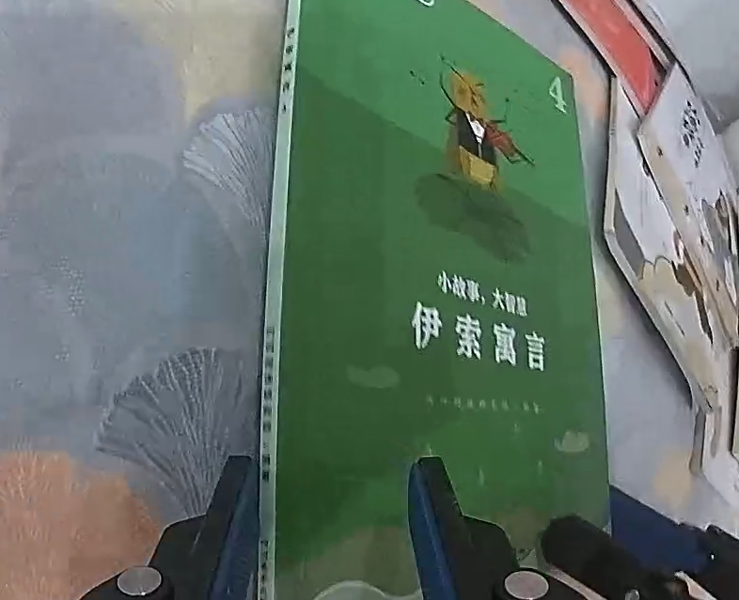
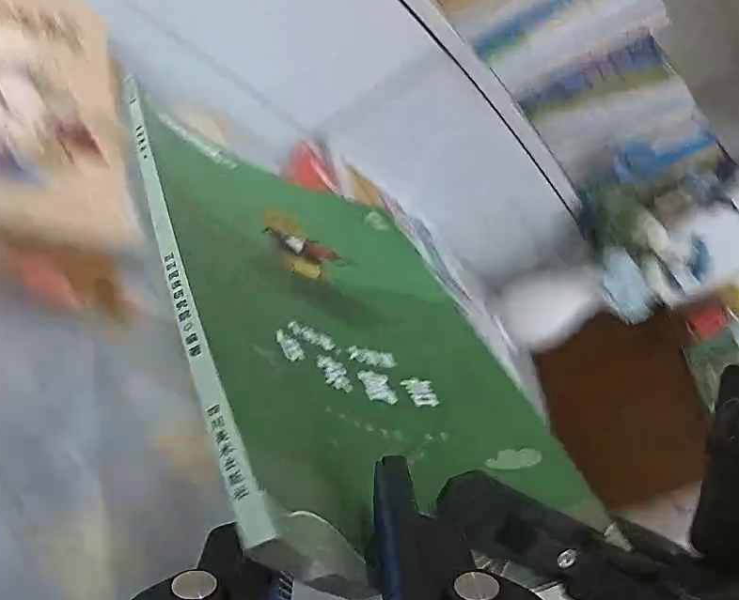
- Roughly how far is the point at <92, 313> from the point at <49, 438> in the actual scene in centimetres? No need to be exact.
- Approx. 7 cm.
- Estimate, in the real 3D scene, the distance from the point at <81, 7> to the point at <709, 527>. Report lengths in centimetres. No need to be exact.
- Approx. 48 cm.
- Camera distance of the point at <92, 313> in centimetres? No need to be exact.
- Approx. 28 cm.
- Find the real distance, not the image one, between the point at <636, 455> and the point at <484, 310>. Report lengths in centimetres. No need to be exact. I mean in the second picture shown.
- Approx. 30 cm.
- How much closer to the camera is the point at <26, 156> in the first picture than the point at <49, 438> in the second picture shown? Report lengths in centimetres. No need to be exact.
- 12 cm.
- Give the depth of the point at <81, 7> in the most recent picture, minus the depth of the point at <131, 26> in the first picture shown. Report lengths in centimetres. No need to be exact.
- 22 cm.
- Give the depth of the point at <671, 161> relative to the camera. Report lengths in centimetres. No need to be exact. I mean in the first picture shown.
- Approx. 36 cm.
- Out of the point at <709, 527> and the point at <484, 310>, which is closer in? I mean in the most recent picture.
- The point at <709, 527>.
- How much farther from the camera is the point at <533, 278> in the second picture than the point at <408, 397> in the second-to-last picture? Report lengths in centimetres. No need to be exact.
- 64 cm.
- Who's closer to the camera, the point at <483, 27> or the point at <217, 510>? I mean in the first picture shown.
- The point at <217, 510>.
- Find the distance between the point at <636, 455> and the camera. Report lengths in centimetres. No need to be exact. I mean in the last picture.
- Approx. 73 cm.
